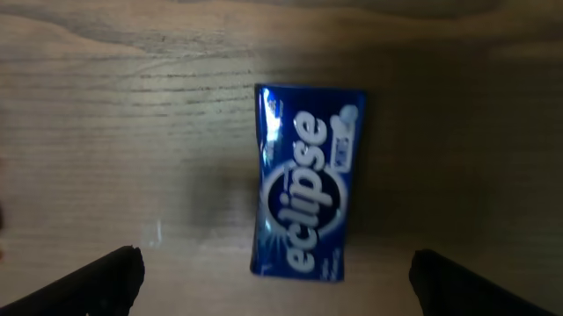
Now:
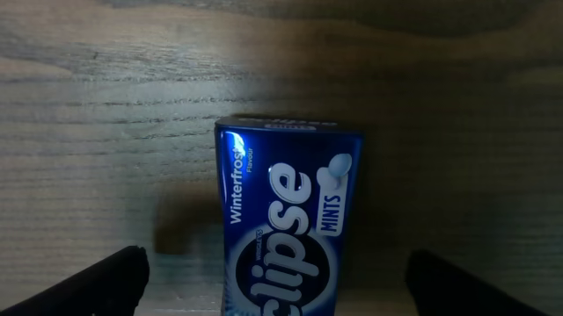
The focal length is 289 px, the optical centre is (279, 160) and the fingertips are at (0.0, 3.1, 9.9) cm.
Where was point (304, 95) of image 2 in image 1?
[321, 67]
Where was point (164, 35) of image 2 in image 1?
[215, 22]
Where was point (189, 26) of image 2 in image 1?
[234, 15]
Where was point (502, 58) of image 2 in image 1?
[484, 36]
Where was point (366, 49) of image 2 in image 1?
[371, 30]
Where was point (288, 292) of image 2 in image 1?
[308, 217]
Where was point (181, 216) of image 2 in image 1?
[224, 165]
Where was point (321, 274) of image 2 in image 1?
[334, 203]
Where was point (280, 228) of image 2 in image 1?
[302, 163]
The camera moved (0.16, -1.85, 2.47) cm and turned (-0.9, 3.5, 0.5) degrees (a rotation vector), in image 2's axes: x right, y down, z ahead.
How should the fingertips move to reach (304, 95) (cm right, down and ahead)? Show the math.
In image 1: (321, 67)
Lens distortion: small
Without the rotation = (321, 67) rotated by (0.9, -3.5, -0.5) degrees = (302, 62)
Shift in y = 62 - 95 = -33 px
Pixels from centre = 62 - 160 = -98 px
Depth = (focal length × move down - pixels from centre × move ahead) / shift = (289 × (-1.85) - (-98) × 2.47) / (-33) = (-534.65 - (-242.06)) / (-33) = -292.59 / (-33) = 8.9 cm
Right of the camera = (x - centre x) × depth / focal length = (304 - 279) × 8.9 / 289 = 0.8 cm
Down from the camera = (y - centre y) × depth / focal length = (95 - 160) × 8.9 / 289 = -2.0 cm
Offset = (right, down, depth) - fingertips = (0.8, -2.0, 8.9) - (0.0, 3.1, 9.9) = (0.8, -5.1, -1.0) cm
If I closed now, would that point be between the fingertips? no
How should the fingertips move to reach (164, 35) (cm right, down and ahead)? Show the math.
In image 1: (215, 22)
Lens distortion: small
Without the rotation = (215, 22) rotated by (0.9, -3.5, -0.5) degrees = (194, 15)
Shift in x = 194 - 164 = 30 px
Pixels from centre = 194 - 279 = -85 px
Depth = (focal length × move right - pixels from centre × move ahead) / shift = (289 × 0.16 - (-85) × 2.47) / 30 = (46.24 - (-209.95)) / 30 = 256.19 / 30 = 8.5 cm
Right of the camera = (x - centre x) × depth / focal length = (164 - 279) × 8.5 / 289 = -3.4 cm
Down from the camera = (y - centre y) × depth / focal length = (35 - 160) × 8.5 / 289 = -3.7 cm
Offset = (right, down, depth) - fingertips = (-3.4, -3.7, 8.5) - (0.0, 3.1, 9.9) = (-3.4, -6.8, -1.4) cm
If I closed now, would that point be between the fingertips? no
